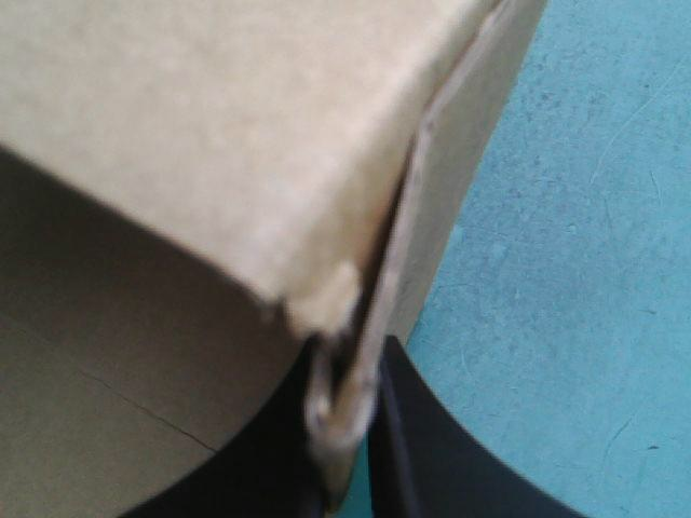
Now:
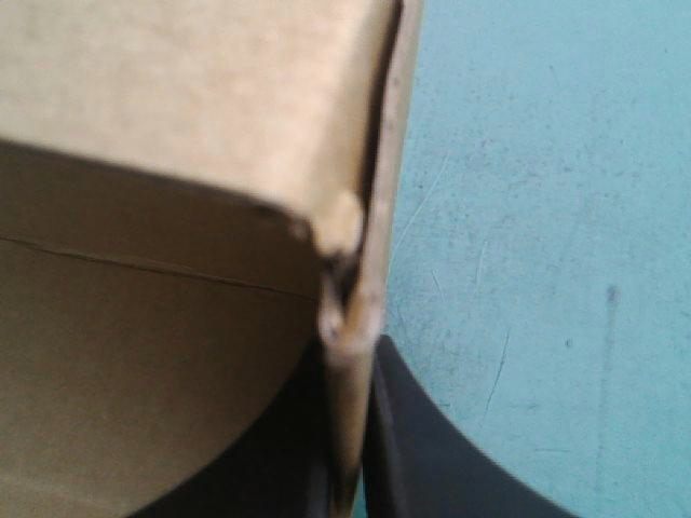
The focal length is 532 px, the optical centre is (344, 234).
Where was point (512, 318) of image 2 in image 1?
out of view
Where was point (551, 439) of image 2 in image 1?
out of view
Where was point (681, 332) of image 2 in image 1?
out of view
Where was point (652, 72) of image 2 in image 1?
out of view
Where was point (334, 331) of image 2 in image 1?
moved
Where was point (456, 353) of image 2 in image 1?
[669, 260]
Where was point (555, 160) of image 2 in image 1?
out of view
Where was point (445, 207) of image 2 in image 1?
[673, 111]
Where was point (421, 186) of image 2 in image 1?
[647, 85]
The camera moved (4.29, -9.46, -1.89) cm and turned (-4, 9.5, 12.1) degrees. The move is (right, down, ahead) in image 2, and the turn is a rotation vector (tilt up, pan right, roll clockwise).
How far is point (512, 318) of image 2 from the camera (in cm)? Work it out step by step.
In image 1: out of view, so can't triangulate
Depth by eye: about 28.7 cm
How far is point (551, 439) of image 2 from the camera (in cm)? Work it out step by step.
In image 1: out of view, so can't triangulate
Depth by eye: about 26.9 cm
